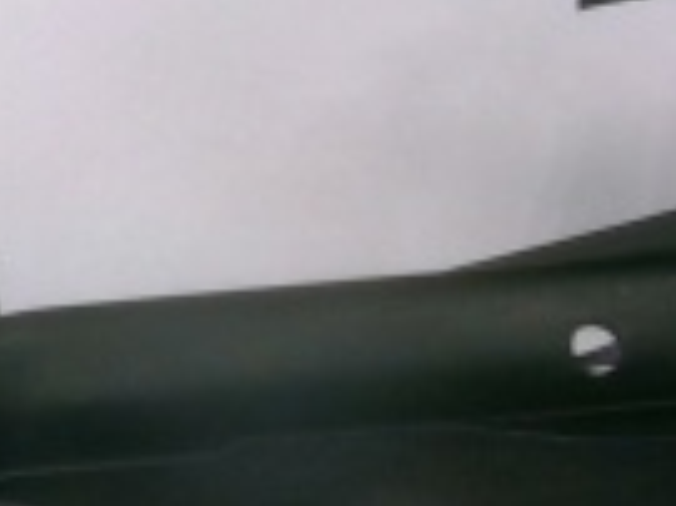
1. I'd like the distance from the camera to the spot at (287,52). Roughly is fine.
42 centimetres
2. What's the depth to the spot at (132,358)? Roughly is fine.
8 centimetres
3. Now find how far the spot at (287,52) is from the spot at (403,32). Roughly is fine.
6 centimetres
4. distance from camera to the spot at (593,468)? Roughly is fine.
9 centimetres
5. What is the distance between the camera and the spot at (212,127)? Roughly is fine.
38 centimetres
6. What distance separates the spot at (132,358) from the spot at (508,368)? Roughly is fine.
3 centimetres
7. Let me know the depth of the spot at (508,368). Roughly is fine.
7 centimetres
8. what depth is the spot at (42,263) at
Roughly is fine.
31 centimetres
